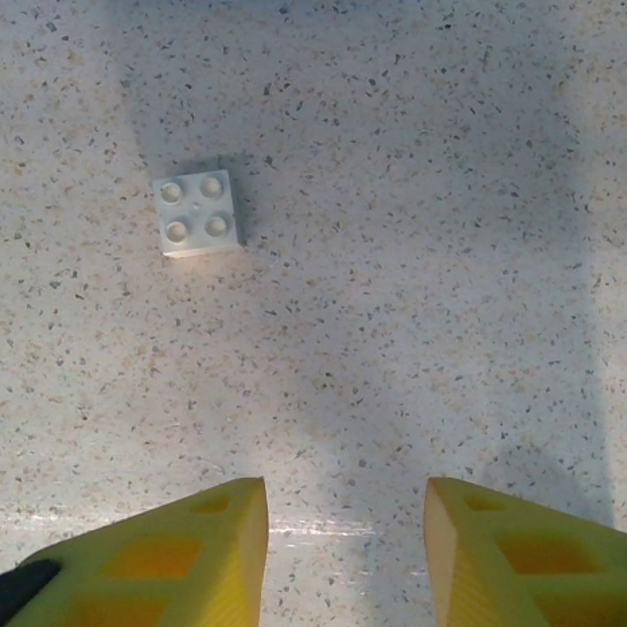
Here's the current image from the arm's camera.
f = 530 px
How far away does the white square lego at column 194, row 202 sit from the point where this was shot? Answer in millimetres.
216

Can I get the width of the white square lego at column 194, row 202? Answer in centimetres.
3.0

